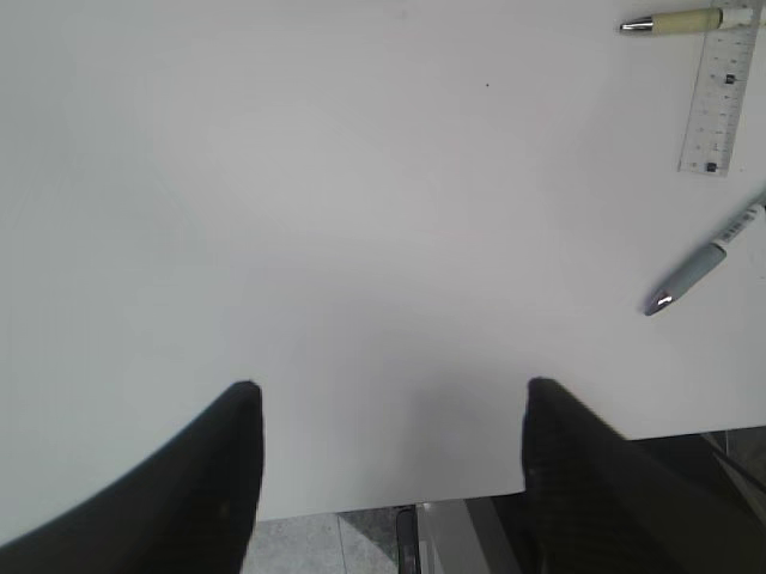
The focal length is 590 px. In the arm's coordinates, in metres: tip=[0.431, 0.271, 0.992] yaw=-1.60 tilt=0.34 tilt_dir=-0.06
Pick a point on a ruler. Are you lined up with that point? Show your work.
Ruler: at (727, 48)
Going straight down, the gripper lands at: (384, 310)
Gap right in the picture ≈ 0.198 m
Gap up in the picture ≈ 0.155 m
Picture right, in the arm's axes = (cos(yaw), sin(yaw)) = (cos(-1.60), sin(-1.60)) = (-0.029, -1.000)
Picture up, in the arm's axes = (-sin(yaw), cos(yaw)) = (1.000, -0.029)
Move = gap right · picture right + gap up · picture up = 0.198 · (-0.029, -1.000) + 0.155 · (1.000, -0.029) = (0.149, -0.202) m
New position = tip + move = (0.431, 0.271) + (0.149, -0.202) = (0.580, 0.069) m
Length of the move = √(0.149² + (-0.202)²) = 0.251 m
Lined up (within 0.02 m)? 0.251 ≥ 0.02, so no
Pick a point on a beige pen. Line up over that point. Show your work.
Beige pen: at (685, 24)
Going straight down, the gripper lands at: (384, 310)
Gap right in the picture ≈ 0.170 m
Gap up in the picture ≈ 0.166 m
Picture right, in the arm's axes = (cos(yaw), sin(yaw)) = (cos(-1.60), sin(-1.60)) = (-0.029, -1.000)
Picture up, in the arm's axes = (-sin(yaw), cos(yaw)) = (1.000, -0.029)
Move = gap right · picture right + gap up · picture up = 0.170 · (-0.029, -1.000) + 0.166 · (1.000, -0.029) = (0.161, -0.175) m
New position = tip + move = (0.431, 0.271) + (0.161, -0.175) = (0.592, 0.096) m
Length of the move = √(0.161² + (-0.175)²) = 0.238 m
Lined up to begin with (within 0.02 m)? 0.238 ≥ 0.02, so no
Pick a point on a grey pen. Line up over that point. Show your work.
Grey pen: at (709, 256)
Going straight down, the gripper lands at: (384, 310)
Gap right in the picture ≈ 0.187 m
Gap up in the picture ≈ 0.033 m
Picture right, in the arm's axes = (cos(yaw), sin(yaw)) = (cos(-1.60), sin(-1.60)) = (-0.029, -1.000)
Picture up, in the arm's axes = (-sin(yaw), cos(yaw)) = (1.000, -0.029)
Move = gap right · picture right + gap up · picture up = 0.187 · (-0.029, -1.000) + 0.033 · (1.000, -0.029) = (0.028, -0.188) m
New position = tip + move = (0.431, 0.271) + (0.028, -0.188) = (0.459, 0.083) m
Length of the move = √(0.028² + (-0.188)²) = 0.190 m
Lined up to begin with (within 0.02 m)? 0.190 ≥ 0.02, so no
